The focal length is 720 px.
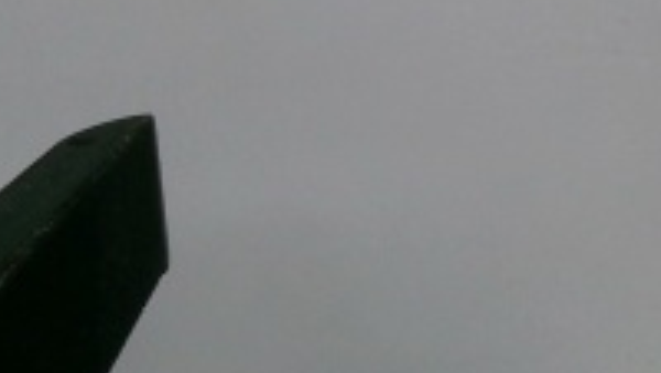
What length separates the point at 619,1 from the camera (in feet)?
1.355

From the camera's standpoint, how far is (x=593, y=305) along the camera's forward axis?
0.802ft

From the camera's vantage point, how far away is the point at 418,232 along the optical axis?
0.258 meters

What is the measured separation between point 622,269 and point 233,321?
5.53 inches

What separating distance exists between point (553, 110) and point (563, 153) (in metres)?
0.030

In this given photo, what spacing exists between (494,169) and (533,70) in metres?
0.084

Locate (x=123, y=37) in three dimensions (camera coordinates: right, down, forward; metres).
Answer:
(-0.090, -0.066, 0.318)

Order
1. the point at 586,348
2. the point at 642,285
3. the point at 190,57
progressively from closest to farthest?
the point at 586,348
the point at 642,285
the point at 190,57

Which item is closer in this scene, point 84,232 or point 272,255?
point 84,232

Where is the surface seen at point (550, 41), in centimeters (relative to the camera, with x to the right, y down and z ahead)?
(11.6, -7.7, 36.7)

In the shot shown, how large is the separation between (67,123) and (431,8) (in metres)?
0.195

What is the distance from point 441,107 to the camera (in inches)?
12.32

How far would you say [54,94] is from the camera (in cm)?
28.4

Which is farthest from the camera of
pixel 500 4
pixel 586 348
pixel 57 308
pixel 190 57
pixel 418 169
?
pixel 500 4

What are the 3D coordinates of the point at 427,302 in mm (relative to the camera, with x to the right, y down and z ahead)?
(32, 37, 237)

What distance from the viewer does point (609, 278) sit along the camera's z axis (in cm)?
25.4

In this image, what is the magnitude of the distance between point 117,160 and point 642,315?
0.693ft

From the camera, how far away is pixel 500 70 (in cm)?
34.1

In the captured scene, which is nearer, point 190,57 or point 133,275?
point 133,275

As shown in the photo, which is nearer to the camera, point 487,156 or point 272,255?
point 272,255

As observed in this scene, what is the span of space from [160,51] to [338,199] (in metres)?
0.111

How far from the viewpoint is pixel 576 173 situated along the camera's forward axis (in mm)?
293

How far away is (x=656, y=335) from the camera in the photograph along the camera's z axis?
239mm
